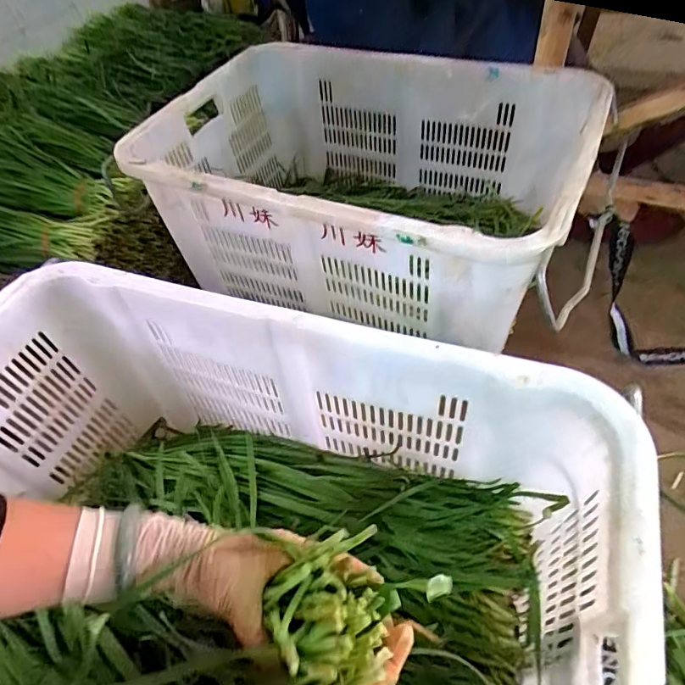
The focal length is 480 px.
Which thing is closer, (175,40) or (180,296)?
(180,296)

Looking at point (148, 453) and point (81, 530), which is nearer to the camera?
point (81, 530)

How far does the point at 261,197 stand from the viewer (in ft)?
2.122

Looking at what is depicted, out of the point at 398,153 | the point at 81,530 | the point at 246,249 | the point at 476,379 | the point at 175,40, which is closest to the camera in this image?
the point at 81,530

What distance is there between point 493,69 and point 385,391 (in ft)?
2.299

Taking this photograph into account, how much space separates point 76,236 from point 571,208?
0.779 m

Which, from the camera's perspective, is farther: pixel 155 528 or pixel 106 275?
pixel 106 275

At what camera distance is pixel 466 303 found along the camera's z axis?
25.98 inches

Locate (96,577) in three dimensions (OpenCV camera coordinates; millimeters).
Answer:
(-167, 159, 325)

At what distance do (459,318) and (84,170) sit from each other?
78.0cm

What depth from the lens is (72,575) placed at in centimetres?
32.3

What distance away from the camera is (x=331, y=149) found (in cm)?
116.4

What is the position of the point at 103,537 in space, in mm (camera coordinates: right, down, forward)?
(-166, 135, 334)

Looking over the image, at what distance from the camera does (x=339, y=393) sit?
0.549m

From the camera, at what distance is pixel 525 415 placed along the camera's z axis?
454 mm

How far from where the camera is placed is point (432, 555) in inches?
21.56

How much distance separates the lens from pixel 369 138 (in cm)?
110.0

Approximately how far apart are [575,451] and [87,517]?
408 mm

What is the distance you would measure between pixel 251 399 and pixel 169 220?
0.375 m

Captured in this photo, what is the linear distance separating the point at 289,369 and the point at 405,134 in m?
0.717

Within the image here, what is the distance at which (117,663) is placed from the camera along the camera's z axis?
0.391 metres

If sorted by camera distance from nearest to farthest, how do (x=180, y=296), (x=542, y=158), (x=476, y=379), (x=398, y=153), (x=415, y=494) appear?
(x=476, y=379)
(x=180, y=296)
(x=415, y=494)
(x=542, y=158)
(x=398, y=153)

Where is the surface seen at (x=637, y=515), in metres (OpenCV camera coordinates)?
(0.207, 0.122, 0.337)
